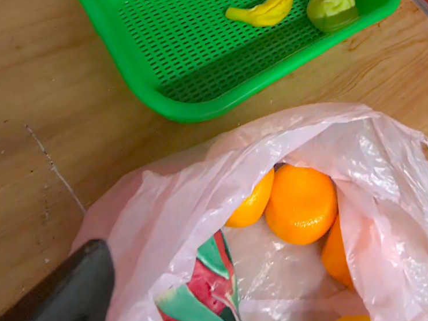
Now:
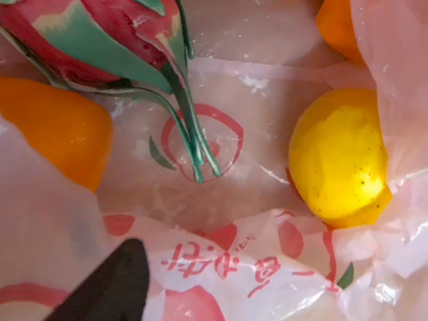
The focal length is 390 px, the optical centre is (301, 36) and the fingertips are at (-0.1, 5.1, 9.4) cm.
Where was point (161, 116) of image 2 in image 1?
out of view
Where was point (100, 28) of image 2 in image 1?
[192, 295]
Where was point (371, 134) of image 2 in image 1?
out of view
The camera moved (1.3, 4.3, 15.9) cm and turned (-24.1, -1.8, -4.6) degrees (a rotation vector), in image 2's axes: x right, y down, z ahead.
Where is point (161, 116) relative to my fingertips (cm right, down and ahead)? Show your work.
Match in image 1: out of view, so can't triangulate
Depth by eye: about 24.7 cm
Right of the camera: about -8.9 cm
Down from the camera: about 4.8 cm
From the fingertips = (right, down, depth) - fingertips = (-8.9, 4.8, 24.7) - (-0.1, 5.1, 9.4) = (-8.8, -0.3, 15.3) cm
If I closed now, would that point be between the fingertips? no
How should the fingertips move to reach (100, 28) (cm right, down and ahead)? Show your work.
Match in image 1: (192, 295)
Lens distortion: small
Without the rotation = (192, 295) rotated by (24.1, 1.8, 4.6) degrees = (209, 93)
Parallax in x = 209 - 100 = 109 px
Pixels from centre = 209 - 301 = -92 px
Depth = (focal length * move right - pixels from centre * move ahead) / parallax = (390 * 1.3 - (-92) * 15.9) / 109 = (507 - (-1462.8)) / 109 = 1969.8 / 109 = 18.1 cm
Right of the camera = (x - centre x) * depth / focal length = (100 - 301) * 18.1 / 390 = -9.3 cm
Down from the camera = (y - centre y) * depth / focal length = (28 - 36) * 18.1 / 390 = -0.4 cm
From the fingertips = (right, down, depth) - fingertips = (-9.3, -0.4, 18.1) - (-0.1, 5.1, 9.4) = (-9.2, -5.5, 8.7) cm
If I closed now, would that point be between the fingertips? no
